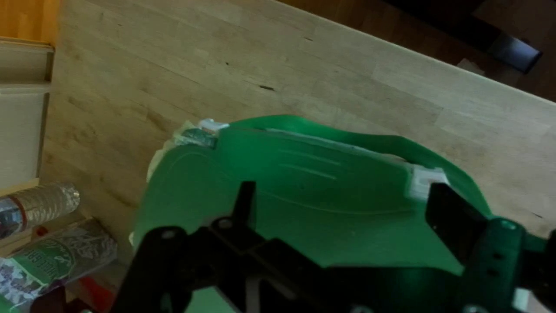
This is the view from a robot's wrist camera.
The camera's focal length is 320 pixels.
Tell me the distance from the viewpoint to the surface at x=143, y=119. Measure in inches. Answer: 19.8 inches
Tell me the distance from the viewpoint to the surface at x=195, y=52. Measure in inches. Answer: 17.7 inches
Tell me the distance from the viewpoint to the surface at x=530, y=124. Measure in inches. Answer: 13.5 inches
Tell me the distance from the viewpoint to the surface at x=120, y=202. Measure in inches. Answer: 21.9 inches
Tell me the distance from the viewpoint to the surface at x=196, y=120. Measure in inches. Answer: 18.6 inches
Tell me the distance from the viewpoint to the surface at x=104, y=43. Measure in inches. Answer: 19.5 inches
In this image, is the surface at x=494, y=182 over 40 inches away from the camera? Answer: nope
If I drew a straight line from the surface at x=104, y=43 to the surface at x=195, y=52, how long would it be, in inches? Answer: 6.4 inches
